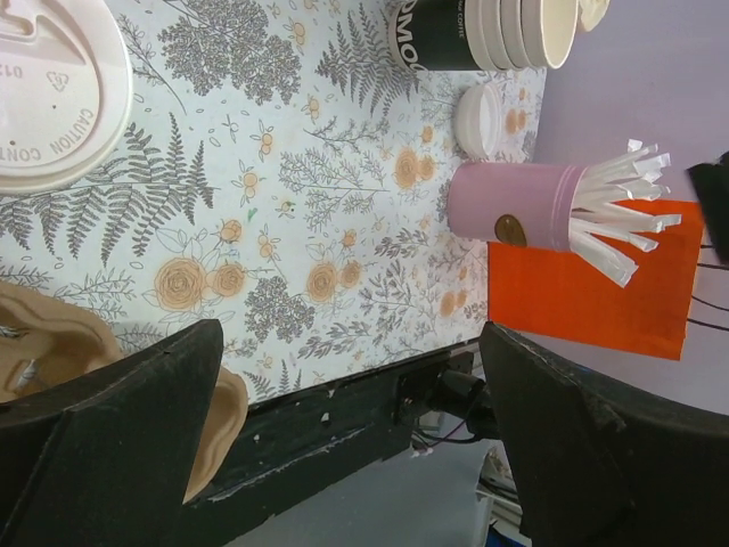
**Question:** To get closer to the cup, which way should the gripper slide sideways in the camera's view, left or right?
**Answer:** Right

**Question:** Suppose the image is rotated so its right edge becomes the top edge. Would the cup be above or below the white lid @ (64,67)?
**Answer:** Above

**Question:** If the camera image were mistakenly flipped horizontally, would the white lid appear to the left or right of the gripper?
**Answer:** Right

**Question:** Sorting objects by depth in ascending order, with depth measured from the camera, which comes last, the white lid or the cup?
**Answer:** The cup

